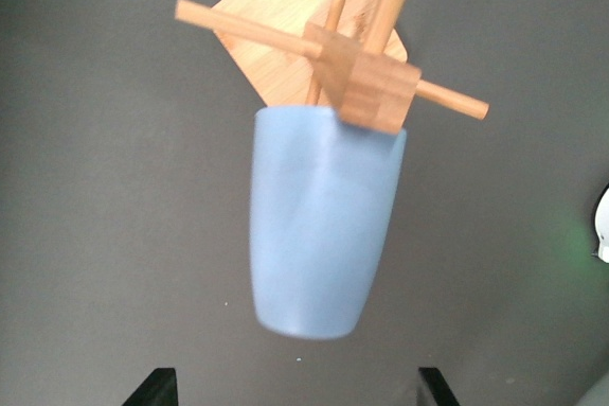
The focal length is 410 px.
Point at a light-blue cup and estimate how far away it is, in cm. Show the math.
Location: (326, 173)
Endpoints: (291, 335), (334, 111)
Size in pixels = √((334 − 291)² + (335 − 111)²) = 228 px
Real size ≈ 10.5 cm
Distance from the camera = focal length × real size / size in pixels = 410 × 10.5 / 228 = 18.9 cm
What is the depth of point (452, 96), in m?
0.253
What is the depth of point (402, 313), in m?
0.644
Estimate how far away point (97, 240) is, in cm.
54.8
